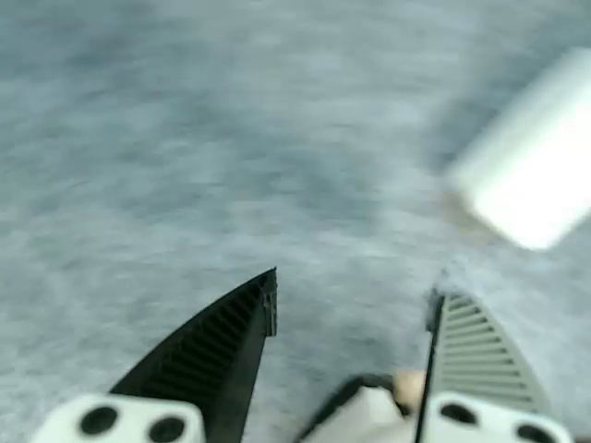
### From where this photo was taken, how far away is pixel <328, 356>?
0.167m

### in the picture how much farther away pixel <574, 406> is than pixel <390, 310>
0.035m

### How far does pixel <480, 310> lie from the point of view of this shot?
0.110m

